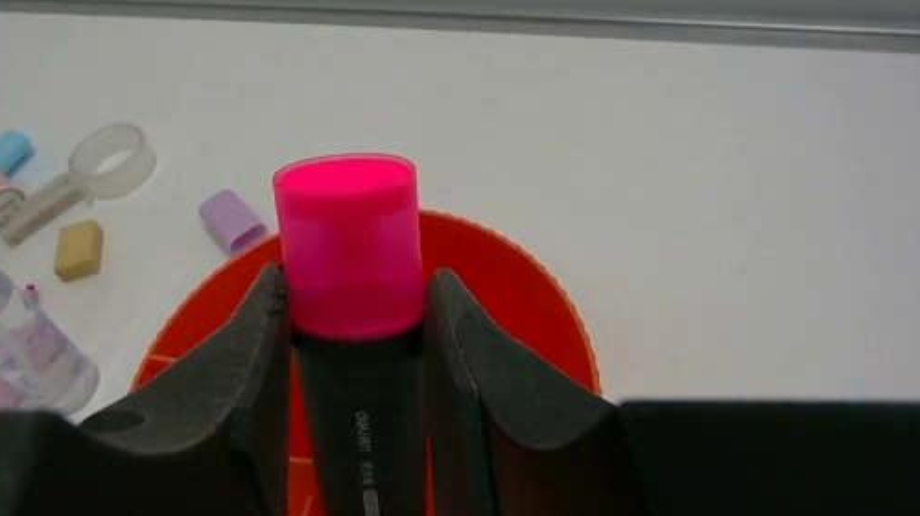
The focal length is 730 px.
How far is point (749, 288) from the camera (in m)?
0.31
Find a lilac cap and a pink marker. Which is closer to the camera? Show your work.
Lilac cap: pixel (225, 216), depth: about 39.1 cm
Pink marker: pixel (349, 212), depth: about 11.9 cm
Depths: 11.9 < 39.1
Closer to the camera: pink marker
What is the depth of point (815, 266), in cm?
31.4
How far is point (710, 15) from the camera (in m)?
0.48
